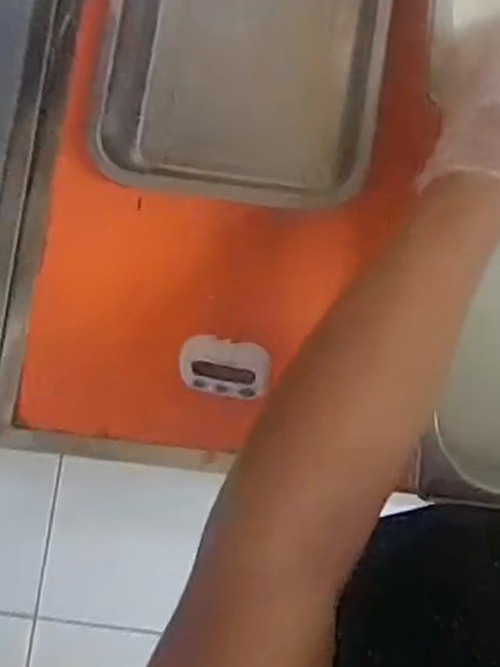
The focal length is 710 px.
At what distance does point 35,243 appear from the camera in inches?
23.61

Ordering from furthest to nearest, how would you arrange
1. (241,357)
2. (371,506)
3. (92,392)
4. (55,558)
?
(55,558) > (92,392) > (241,357) > (371,506)

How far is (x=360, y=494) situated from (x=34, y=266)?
1.189ft

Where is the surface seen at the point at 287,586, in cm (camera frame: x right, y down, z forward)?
(1.8, 10.8, 32.0)

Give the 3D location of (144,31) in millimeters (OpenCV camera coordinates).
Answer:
(-84, -243, 561)

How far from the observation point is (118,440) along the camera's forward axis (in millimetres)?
605

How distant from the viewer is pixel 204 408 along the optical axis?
0.597 metres

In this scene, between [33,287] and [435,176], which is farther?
[33,287]

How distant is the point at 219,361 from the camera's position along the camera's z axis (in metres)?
0.530

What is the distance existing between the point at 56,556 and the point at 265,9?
4.131 feet

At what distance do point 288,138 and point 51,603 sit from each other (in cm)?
125.4

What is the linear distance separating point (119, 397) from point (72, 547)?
104.8 centimetres

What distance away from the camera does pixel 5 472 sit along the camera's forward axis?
6.133ft

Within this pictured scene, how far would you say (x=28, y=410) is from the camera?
1.935ft

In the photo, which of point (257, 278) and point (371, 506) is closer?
point (371, 506)

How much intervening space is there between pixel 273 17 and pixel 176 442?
13.67 inches

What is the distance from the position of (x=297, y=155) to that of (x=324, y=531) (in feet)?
1.052

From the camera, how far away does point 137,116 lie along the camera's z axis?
565mm

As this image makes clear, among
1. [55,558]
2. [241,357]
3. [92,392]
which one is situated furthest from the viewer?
[55,558]

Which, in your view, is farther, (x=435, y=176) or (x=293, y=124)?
(x=293, y=124)

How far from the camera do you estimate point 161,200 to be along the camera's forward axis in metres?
0.568

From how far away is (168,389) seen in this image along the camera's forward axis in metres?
0.596

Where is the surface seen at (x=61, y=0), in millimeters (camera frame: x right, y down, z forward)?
(-155, -276, 584)
